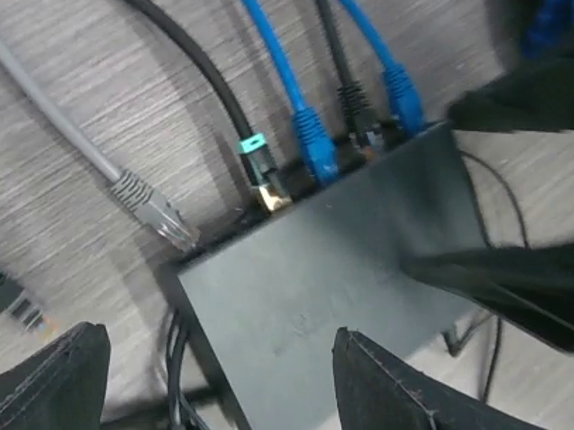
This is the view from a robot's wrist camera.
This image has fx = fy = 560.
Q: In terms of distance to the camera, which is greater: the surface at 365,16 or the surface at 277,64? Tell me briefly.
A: The more distant is the surface at 365,16.
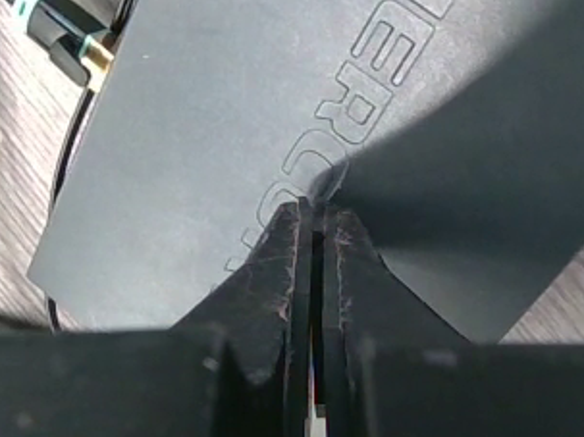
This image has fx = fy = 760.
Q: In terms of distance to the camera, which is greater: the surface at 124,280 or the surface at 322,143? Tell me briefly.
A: The more distant is the surface at 124,280.
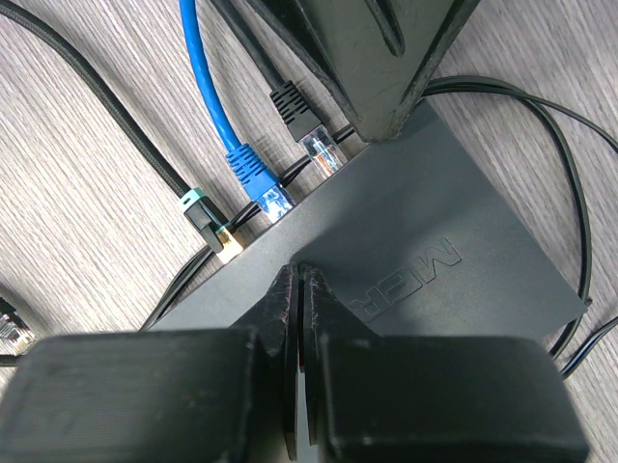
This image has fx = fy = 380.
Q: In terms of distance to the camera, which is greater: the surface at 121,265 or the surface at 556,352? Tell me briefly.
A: The more distant is the surface at 121,265.
